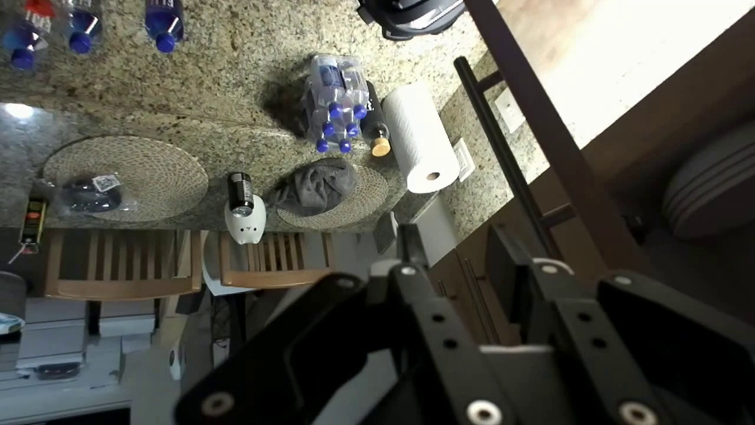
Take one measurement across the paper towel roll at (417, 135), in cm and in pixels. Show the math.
Physical span: about 31.2 cm
Endpoints: (398, 87), (438, 189)
Span in pixels = sqrt((438 - 398)^2 + (189 - 87)^2) = 110 px
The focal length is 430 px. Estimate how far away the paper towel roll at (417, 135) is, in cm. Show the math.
Distance = focal length * physical span / span in pixels = 430 * 31.2 / 110 = 122.0 cm
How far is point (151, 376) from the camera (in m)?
3.855
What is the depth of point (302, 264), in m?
1.808
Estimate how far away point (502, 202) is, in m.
1.138
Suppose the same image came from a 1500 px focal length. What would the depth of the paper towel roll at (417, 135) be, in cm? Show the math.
Distance = focal length * physical span / span in pixels = 1500 * 31.2 / 110 = 425.5 cm
